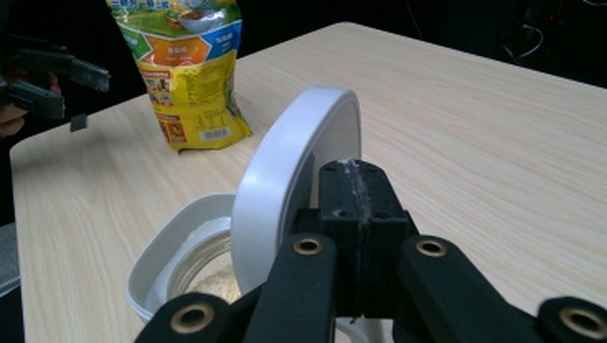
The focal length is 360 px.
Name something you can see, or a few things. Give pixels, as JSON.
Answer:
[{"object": "raised lid", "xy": [294, 175]}]

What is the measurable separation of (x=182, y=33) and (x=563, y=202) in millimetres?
366

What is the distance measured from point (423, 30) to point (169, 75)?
136.9cm

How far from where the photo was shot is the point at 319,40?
0.650 metres

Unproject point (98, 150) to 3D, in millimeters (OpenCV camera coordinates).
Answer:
(-257, -26, 453)

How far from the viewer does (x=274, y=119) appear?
45.2 centimetres

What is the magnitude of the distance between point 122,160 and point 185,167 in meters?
0.088

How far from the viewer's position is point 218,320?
5.5 cm

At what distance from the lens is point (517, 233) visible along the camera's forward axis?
271mm

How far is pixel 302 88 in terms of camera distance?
511 millimetres

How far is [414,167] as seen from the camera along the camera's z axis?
346mm

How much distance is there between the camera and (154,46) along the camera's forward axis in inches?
13.48

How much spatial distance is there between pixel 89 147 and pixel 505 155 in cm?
48.5

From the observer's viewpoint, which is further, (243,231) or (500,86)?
(500,86)

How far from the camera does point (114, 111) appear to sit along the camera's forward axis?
536 mm

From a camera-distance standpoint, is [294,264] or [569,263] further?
[569,263]

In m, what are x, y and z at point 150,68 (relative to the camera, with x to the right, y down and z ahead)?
(-0.151, -0.102, 0.355)

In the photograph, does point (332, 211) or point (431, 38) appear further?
point (431, 38)
